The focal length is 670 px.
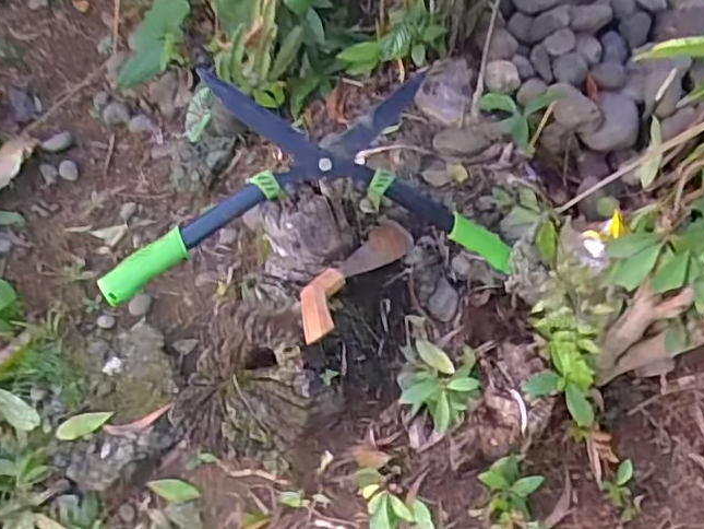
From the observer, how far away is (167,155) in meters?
1.45

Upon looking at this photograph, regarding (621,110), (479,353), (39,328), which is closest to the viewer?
(479,353)

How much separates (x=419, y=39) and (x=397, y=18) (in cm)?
5.9

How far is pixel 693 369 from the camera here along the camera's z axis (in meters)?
1.10

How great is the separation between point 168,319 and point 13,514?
403 millimetres

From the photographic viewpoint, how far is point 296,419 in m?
0.87

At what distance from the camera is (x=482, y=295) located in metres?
1.05

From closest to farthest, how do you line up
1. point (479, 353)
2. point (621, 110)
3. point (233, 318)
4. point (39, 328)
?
point (233, 318)
point (479, 353)
point (39, 328)
point (621, 110)

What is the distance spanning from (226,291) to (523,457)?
0.60 meters

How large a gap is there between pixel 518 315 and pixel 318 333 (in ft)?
1.35

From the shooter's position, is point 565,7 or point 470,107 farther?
point 565,7

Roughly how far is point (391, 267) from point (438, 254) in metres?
0.09

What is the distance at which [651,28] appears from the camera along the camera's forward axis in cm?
146.9

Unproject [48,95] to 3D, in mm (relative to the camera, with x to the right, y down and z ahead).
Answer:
(-697, -387, 1534)

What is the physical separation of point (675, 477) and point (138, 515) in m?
0.87

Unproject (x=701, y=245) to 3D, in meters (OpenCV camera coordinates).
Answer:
(0.362, -0.020, 0.695)

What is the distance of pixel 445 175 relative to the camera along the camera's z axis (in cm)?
116.1

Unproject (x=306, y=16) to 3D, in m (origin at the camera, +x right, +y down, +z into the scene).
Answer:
(-0.087, -0.469, 1.268)

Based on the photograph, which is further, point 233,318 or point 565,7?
point 565,7

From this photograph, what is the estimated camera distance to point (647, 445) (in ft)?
3.58

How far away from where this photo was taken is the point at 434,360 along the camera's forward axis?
1043mm

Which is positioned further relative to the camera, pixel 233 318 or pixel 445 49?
pixel 445 49

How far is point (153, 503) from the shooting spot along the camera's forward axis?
1.09 m
